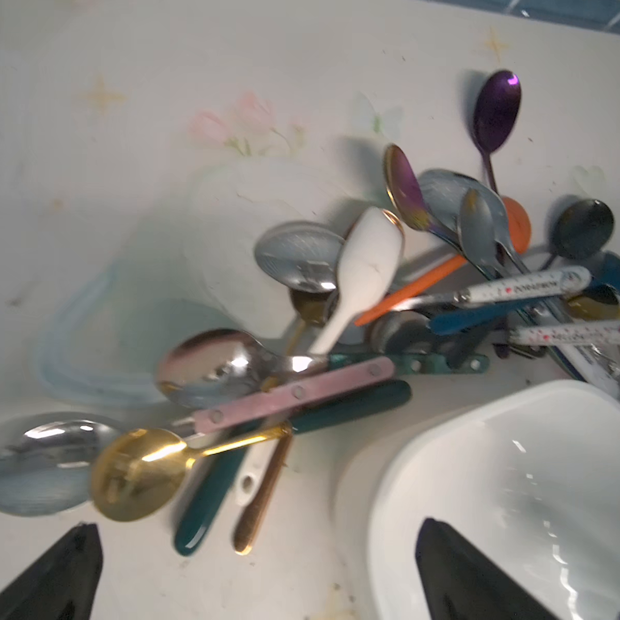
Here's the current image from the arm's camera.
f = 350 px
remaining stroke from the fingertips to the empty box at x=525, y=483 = 9.6 cm
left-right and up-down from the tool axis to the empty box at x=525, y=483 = 17.4 cm right and 10.3 cm down
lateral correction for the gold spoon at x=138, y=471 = left
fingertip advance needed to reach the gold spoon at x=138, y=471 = 5.4 cm
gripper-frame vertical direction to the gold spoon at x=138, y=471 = down
